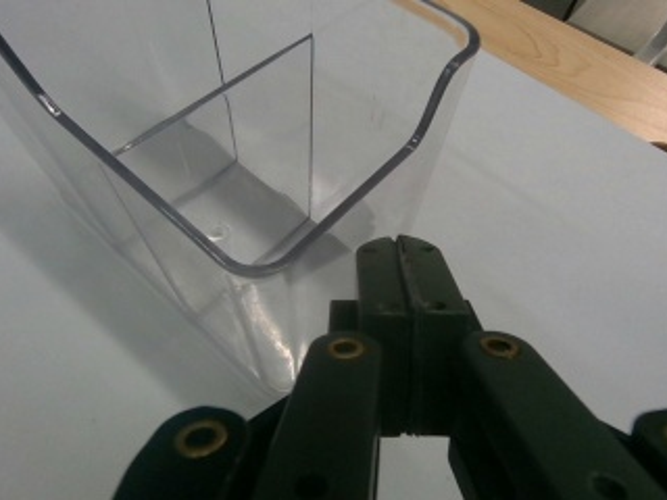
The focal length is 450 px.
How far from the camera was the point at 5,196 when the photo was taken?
0.591ft

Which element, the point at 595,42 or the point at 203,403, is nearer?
the point at 203,403

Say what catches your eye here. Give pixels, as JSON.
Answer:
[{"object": "clear organizer", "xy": [257, 157]}]

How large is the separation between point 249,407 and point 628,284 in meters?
0.148

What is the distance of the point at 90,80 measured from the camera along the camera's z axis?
0.216m

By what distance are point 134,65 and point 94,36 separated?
0.064ft

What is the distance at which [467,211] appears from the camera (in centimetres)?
18.6

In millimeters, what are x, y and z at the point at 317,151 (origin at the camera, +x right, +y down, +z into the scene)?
(-7, -43, 198)

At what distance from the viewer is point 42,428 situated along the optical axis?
5.43 inches

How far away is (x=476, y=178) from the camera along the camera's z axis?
0.640 feet

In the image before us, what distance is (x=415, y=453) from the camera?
0.450ft

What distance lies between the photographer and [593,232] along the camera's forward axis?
0.600ft

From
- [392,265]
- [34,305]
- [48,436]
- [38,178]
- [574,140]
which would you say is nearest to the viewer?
[392,265]

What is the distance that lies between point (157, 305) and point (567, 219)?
0.540ft

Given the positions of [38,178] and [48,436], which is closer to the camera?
[48,436]

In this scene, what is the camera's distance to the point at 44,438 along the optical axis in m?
0.136

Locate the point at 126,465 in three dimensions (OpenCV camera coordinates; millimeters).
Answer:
(-60, 63, 133)

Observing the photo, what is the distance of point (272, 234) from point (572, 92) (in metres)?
0.205
